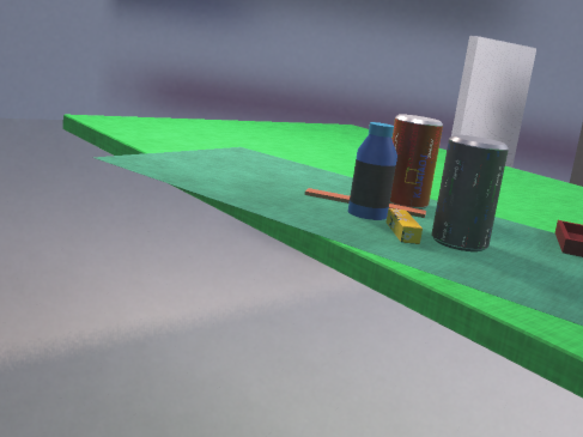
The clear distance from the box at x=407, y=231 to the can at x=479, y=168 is 2.0 cm.
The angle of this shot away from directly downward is 74 deg.
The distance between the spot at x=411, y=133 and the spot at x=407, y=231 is 18.6 cm.
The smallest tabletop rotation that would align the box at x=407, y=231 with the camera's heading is 6 deg.
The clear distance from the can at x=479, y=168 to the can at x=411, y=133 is 10.2 cm.
